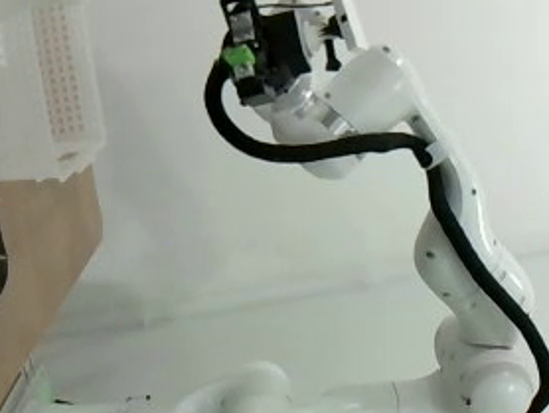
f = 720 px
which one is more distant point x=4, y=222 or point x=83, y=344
Point x=83, y=344
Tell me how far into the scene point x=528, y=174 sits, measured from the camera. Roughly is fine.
1.8 meters
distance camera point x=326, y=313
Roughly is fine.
2.0 meters
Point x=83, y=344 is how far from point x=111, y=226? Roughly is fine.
0.4 meters
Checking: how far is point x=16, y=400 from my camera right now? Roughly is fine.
1.0 meters
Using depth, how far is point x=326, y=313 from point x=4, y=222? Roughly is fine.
1.4 meters
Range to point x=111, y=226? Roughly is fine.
1.9 meters
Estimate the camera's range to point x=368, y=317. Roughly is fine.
2.0 meters
